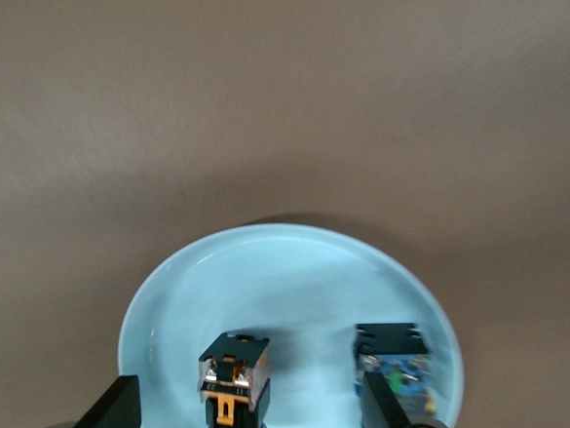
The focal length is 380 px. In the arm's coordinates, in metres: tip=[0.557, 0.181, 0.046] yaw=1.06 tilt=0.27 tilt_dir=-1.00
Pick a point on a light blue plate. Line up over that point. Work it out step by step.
Light blue plate: at (292, 285)
Going straight down, the gripper lands at: (271, 317)
Offset right in the picture ≈ 0.012 m
Offset up in the picture ≈ 0.022 m
Picture right, in the arm's axes = (cos(yaw), sin(yaw)) = (cos(1.06), sin(1.06)) = (0.489, 0.872)
Picture up, in the arm's axes = (-sin(yaw), cos(yaw)) = (-0.872, 0.489)
Move = offset right × picture right + offset up × picture up = 0.012 × (0.489, 0.872) + 0.022 × (-0.872, 0.489) = (-0.013, 0.021) m
New position = tip + move = (0.557, 0.181) + (-0.013, 0.021) = (0.544, 0.202) m
Length of the move = √((-0.013)² + 0.021²) = 0.025 m
Lined up already (within 0.02 m)? 0.025 ≥ 0.02, so no
